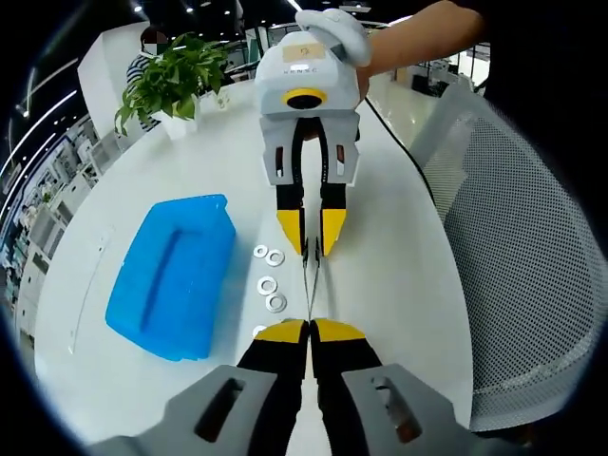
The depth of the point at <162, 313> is 0.17 meters.
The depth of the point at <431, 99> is 3.44 meters.
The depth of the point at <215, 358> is 0.14 meters.
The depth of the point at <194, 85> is 0.39 meters.
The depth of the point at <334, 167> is 0.16 meters.
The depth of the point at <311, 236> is 0.22 meters.
